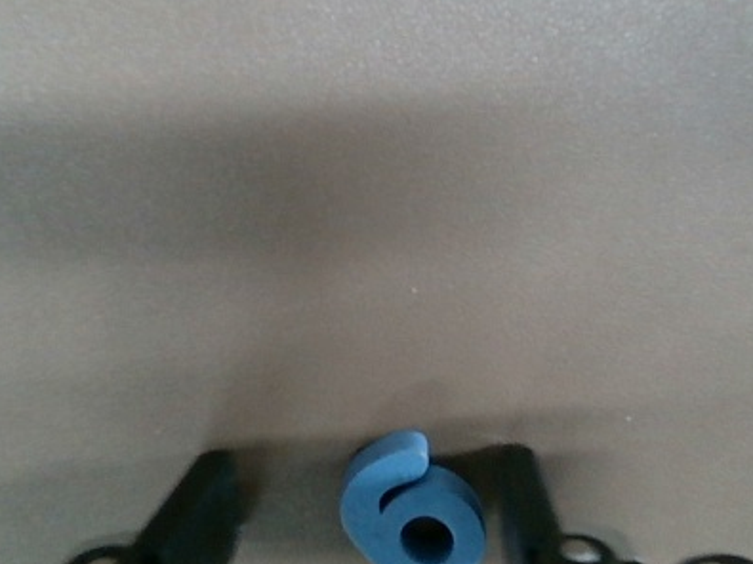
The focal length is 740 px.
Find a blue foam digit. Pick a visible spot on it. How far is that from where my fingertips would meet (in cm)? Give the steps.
Where the fingertips would meet: at (365, 483), depth ~ 16.4 cm
Blue foam digit: at (412, 515), depth ~ 14.3 cm
Ahead = object depth - fingertip depth = 14.3 - 16.4 = -2.1 cm
Right of the fingertips ~ 1.1 cm
Down from the fingertips ~ -0.1 cm
Straight-line distance = sqrt(ahead**2 + right**2 + down**2) = sqrt((-2.1)**2 + 1.1**2 + (-0.1)**2) = 2.4 cm
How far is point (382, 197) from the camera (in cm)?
13.9
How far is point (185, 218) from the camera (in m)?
0.140
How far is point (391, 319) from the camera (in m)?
0.145
